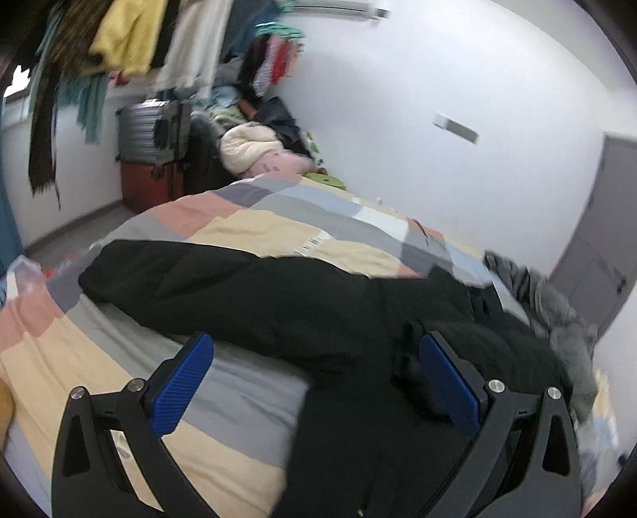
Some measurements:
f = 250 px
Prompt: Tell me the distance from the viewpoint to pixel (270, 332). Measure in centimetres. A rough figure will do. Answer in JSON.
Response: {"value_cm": 27}

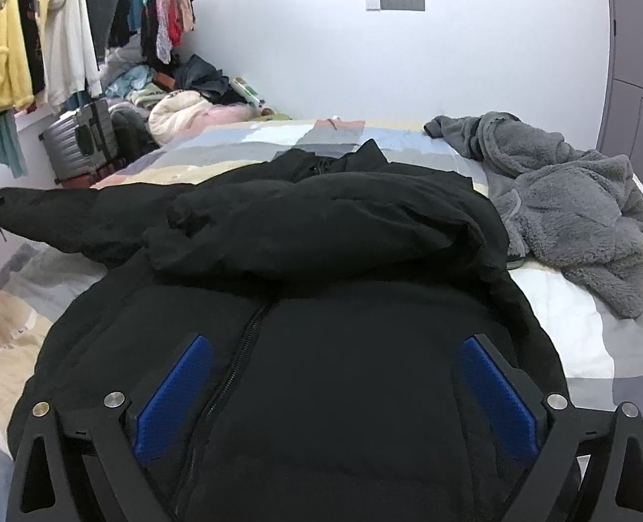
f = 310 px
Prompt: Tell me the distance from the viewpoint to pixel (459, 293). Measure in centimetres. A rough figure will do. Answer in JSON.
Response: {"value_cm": 28}

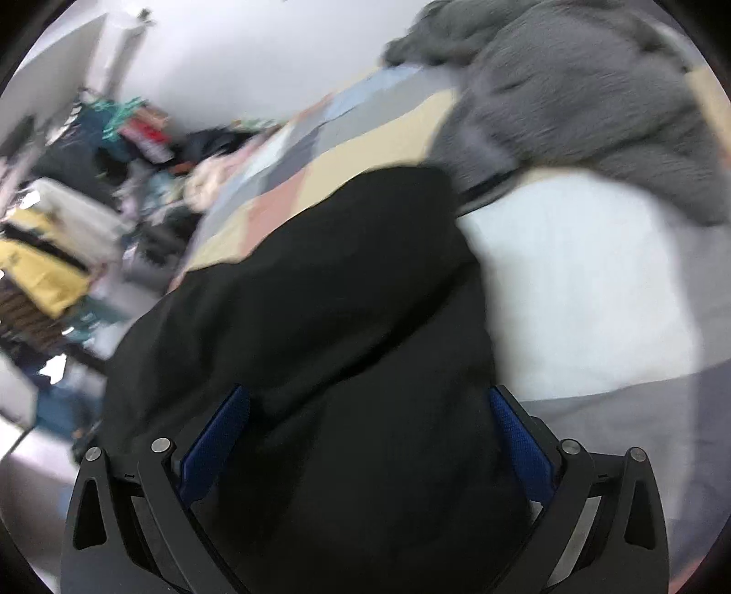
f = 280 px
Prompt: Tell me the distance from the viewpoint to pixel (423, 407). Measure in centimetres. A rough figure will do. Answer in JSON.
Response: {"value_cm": 11}

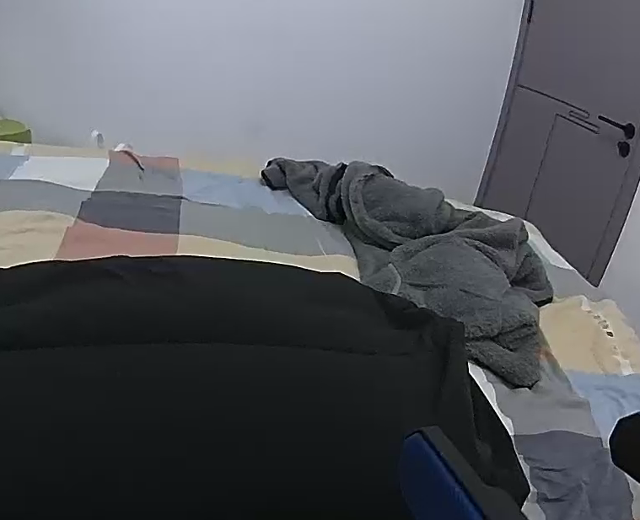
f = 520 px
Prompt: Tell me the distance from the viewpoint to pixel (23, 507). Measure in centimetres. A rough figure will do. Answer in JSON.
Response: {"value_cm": 23}

